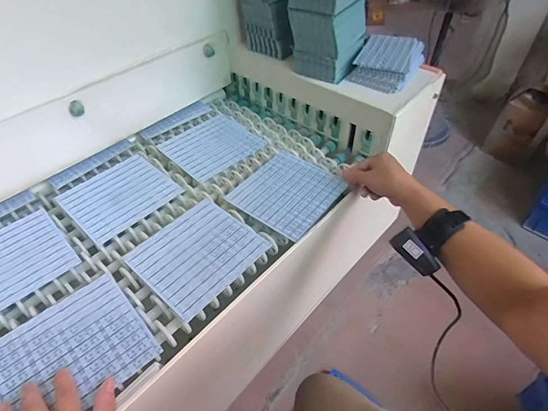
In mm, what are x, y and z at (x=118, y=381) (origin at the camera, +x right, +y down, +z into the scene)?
(-174, 196, 401)

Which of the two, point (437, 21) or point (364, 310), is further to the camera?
point (437, 21)

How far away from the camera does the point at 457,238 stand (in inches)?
19.00

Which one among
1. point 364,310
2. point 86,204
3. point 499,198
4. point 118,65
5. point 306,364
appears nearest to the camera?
point 86,204

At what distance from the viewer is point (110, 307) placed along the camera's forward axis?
1.514 ft

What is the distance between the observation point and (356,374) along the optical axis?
4.564ft

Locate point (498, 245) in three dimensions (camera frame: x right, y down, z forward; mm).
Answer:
(289, 51, 463)

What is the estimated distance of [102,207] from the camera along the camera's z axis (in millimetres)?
588

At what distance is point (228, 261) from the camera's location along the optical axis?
51.1 centimetres

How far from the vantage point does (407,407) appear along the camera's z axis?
134.3 cm

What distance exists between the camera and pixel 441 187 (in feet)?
7.013

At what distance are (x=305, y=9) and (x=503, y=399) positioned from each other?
1.594 meters

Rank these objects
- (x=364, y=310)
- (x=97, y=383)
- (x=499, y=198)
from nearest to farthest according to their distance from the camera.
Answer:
(x=97, y=383) < (x=364, y=310) < (x=499, y=198)

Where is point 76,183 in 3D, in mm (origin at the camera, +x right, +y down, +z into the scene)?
(-355, -39, 644)

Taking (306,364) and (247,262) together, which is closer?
(247,262)

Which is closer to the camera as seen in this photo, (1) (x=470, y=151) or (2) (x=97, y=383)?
(2) (x=97, y=383)

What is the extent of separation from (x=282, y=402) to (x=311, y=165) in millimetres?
939

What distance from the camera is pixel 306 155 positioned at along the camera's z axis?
2.283 ft

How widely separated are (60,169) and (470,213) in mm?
2120

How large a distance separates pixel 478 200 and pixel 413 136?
57.10 inches

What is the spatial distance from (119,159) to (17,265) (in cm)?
25.9

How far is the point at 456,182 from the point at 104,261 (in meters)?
2.071

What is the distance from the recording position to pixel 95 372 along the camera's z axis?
40.6cm
